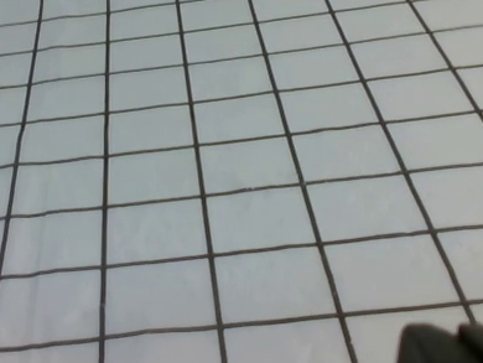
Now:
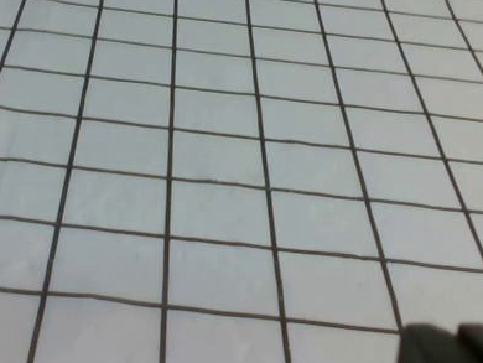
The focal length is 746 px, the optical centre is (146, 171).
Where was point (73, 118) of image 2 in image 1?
[100, 158]
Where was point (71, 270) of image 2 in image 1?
[123, 310]
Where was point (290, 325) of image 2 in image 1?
[349, 319]
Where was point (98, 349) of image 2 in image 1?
out of view
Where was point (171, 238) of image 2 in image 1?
[215, 256]
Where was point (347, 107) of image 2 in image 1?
[369, 81]
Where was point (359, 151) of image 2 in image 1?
[389, 124]
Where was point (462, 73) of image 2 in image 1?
[481, 18]
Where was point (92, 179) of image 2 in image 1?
[128, 214]
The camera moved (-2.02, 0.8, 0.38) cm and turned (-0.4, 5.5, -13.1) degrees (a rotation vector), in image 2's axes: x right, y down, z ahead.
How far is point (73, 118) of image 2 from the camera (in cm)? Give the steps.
Same point in image 1: (100, 158)
Lens distortion: small
Without the rotation = (100, 158) rotated by (0.4, -5.5, 13.1) degrees = (33, 134)
Parallax in x = 33 - 73 = -40 px
Pixels from centre = 33 - 146 = -113 px
Depth = (focal length * move right - pixels from centre * move ahead) / parallax = (746 * (-2.02) - (-113) * 0.38) / (-40) = (-1506.92 - (-42.94)) / (-40) = -1463.98 / (-40) = 36.6 cm
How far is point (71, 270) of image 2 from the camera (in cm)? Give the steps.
Same point in image 1: (123, 310)
Lens distortion: small
Without the rotation = (123, 310) rotated by (0.4, -5.5, 13.1) degrees = (21, 289)
Parallax in x = 21 - 71 = -50 px
Pixels from centre = 21 - 146 = -125 px
Depth = (focal length * move right - pixels from centre * move ahead) / parallax = (746 * (-2.02) - (-125) * 0.38) / (-50) = (-1506.92 - (-47.5)) / (-50) = -1459.42 / (-50) = 29.2 cm
